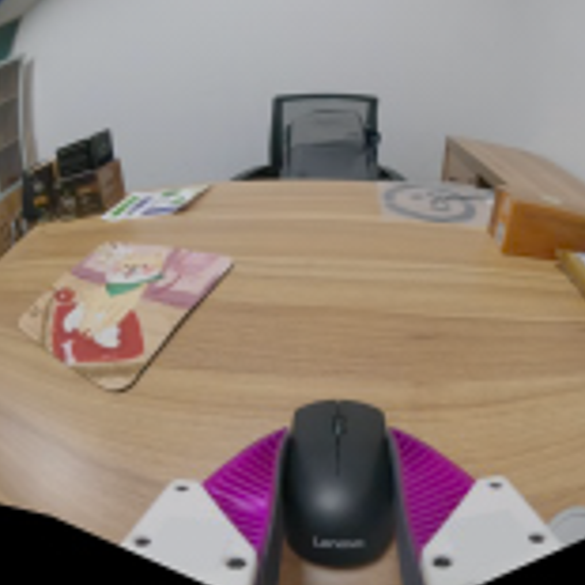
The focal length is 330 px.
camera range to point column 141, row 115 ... 63.7 inches
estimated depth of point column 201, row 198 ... 22.9 inches
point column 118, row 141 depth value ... 68.0 inches
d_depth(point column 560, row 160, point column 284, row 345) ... 25.5 inches
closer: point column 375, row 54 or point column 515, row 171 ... point column 515, row 171
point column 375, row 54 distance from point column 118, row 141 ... 62.3 inches
